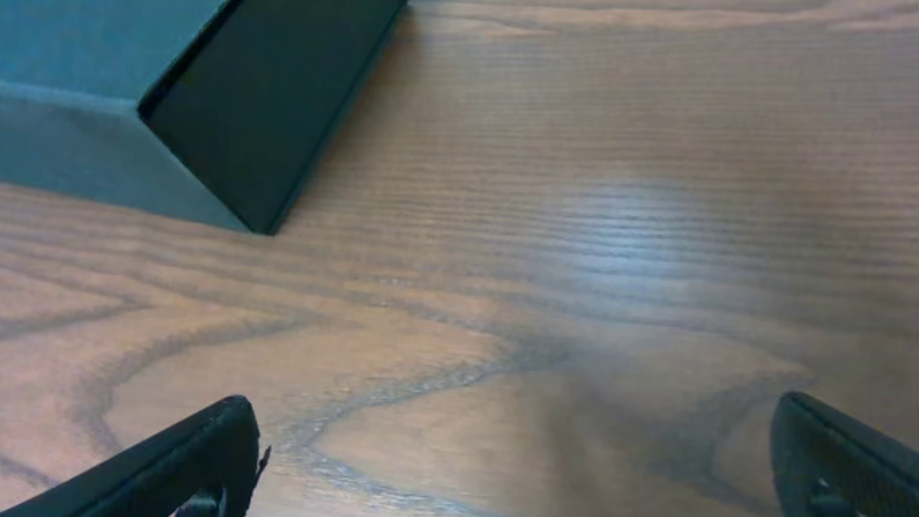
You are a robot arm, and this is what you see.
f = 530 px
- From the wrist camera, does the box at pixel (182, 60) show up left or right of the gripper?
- Left, I think.
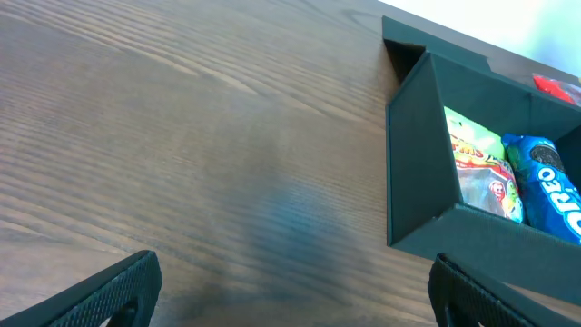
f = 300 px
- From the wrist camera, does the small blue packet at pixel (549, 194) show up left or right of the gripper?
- Right, I think.
